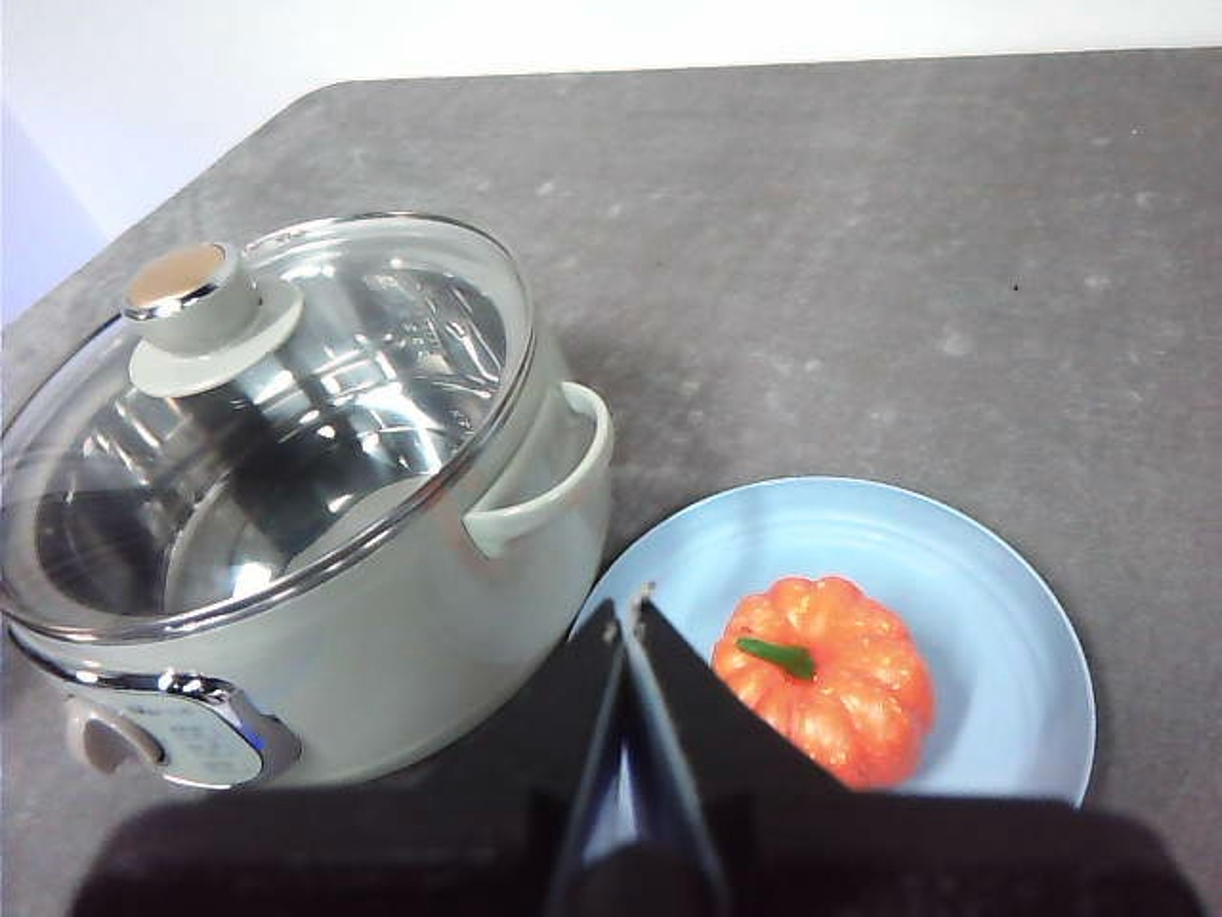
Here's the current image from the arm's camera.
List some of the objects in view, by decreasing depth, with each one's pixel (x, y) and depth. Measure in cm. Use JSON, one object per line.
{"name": "white electric cooking pot", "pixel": [321, 497], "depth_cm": 46.1}
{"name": "glass pot lid", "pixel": [254, 423], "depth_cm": 43.4}
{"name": "light blue plate", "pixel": [1014, 713], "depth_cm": 32.6}
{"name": "orange pumpkin", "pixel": [839, 673], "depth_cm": 29.5}

